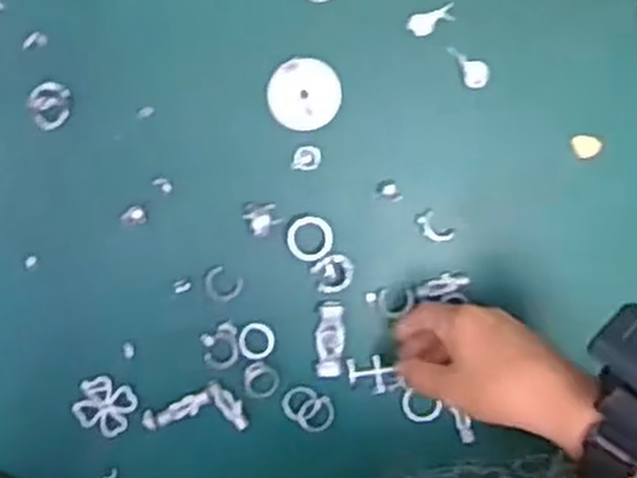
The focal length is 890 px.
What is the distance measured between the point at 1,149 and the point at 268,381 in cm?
21.6

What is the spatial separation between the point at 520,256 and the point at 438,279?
56 mm

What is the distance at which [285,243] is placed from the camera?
54.5 centimetres

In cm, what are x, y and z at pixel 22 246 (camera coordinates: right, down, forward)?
(-18.1, 0.4, 54.0)

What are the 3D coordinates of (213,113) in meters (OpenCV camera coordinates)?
(-0.064, -0.077, 0.542)

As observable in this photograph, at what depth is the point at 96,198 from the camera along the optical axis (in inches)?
21.28

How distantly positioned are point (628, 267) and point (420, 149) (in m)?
0.154

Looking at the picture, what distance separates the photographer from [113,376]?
545mm

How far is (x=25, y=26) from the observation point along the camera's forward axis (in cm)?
52.8

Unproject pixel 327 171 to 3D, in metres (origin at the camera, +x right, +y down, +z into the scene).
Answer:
(0.006, -0.042, 0.549)

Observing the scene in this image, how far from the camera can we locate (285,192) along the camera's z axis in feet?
1.796

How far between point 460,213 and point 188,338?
18.7 cm

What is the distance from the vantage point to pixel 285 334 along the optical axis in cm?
55.2

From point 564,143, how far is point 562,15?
80 millimetres

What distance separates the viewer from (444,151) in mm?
557

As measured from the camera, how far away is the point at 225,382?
551 mm

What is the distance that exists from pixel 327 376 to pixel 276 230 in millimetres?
96

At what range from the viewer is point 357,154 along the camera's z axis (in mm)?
551
